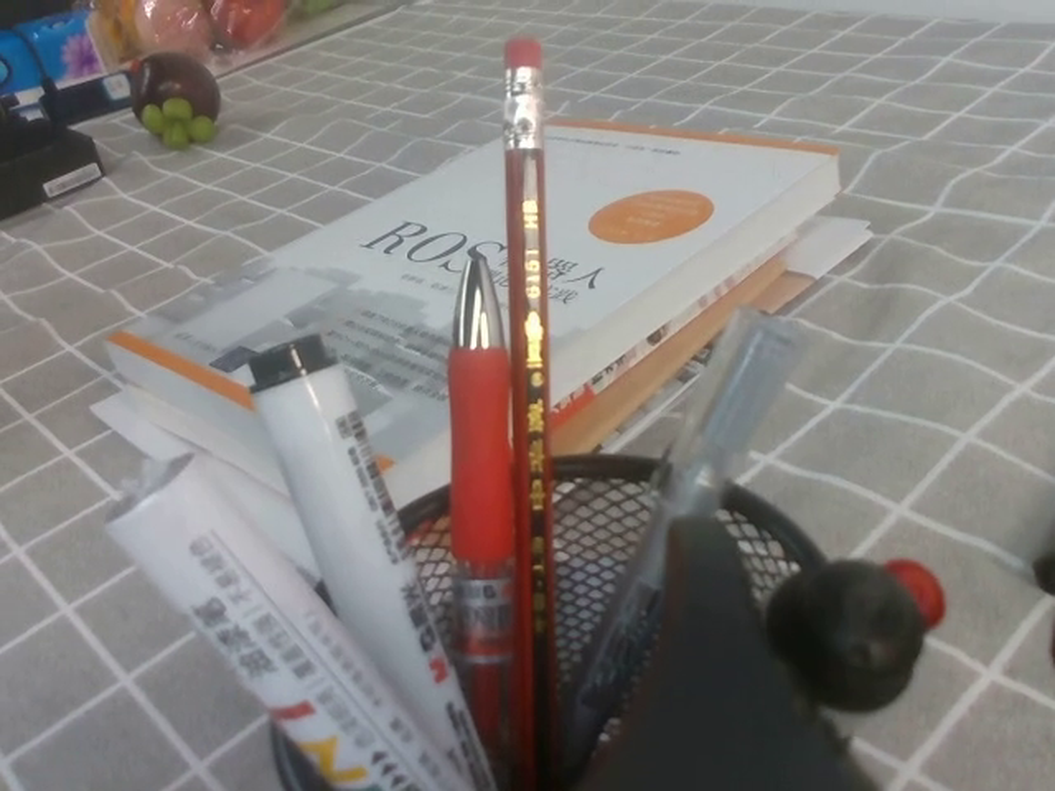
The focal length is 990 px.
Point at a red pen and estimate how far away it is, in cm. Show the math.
Position in the image: (478, 363)
Edges: (474, 252), (488, 752)
Size in pixels = sqrt((488 - 474)^2 + (752 - 252)^2) = 500 px
Real size ≈ 9.0 cm
Depth = focal length * real size / size in pixels = 990 * 9.0 / 500 = 17.8 cm
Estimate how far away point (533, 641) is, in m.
0.182
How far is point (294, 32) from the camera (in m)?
1.024
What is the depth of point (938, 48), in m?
0.649
